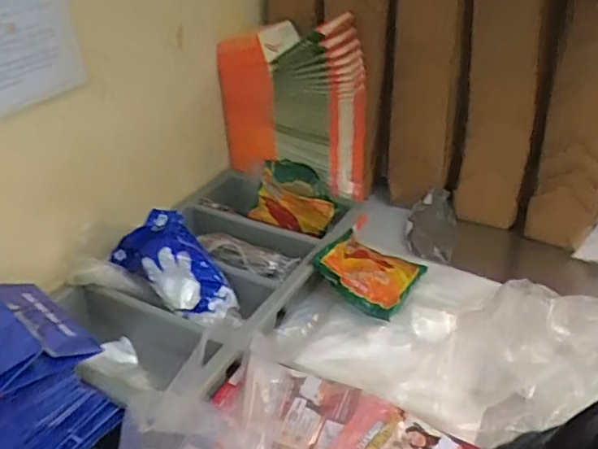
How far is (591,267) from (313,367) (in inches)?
18.66

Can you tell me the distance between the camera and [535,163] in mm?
877

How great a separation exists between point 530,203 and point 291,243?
395 millimetres

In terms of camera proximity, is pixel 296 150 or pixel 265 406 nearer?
pixel 265 406

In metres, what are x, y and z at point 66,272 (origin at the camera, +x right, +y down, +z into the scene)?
(-0.311, 0.064, 0.749)

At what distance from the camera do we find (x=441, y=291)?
82.5 cm

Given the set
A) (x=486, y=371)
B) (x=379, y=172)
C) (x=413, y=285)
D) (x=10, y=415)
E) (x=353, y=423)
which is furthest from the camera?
(x=379, y=172)

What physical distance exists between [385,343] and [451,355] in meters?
0.08

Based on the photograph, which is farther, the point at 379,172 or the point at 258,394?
the point at 379,172

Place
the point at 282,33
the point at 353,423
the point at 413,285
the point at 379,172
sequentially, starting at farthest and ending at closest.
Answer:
1. the point at 379,172
2. the point at 282,33
3. the point at 413,285
4. the point at 353,423

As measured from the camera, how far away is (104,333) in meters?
0.75

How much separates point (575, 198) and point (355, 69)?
0.40 m

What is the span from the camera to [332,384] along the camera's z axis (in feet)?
2.20

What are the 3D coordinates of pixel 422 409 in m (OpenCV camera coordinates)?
(0.143, 0.213, 0.647)

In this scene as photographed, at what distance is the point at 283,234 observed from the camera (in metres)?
0.87

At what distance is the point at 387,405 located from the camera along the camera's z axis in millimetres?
640

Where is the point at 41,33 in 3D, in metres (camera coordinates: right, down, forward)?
(-0.298, -0.221, 0.650)

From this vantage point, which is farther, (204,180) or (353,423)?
(204,180)

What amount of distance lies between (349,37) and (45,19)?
0.41 meters

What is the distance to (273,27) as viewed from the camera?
94.1 cm

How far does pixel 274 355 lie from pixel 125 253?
0.27 metres

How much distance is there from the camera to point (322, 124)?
89.7cm

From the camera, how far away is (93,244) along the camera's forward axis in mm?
788
